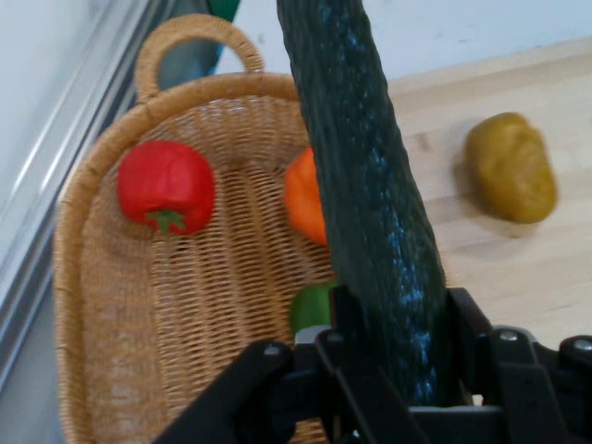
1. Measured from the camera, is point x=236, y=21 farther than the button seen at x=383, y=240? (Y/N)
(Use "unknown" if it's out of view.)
unknown
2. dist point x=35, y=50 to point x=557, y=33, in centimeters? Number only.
53.8
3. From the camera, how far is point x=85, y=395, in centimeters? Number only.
37.4
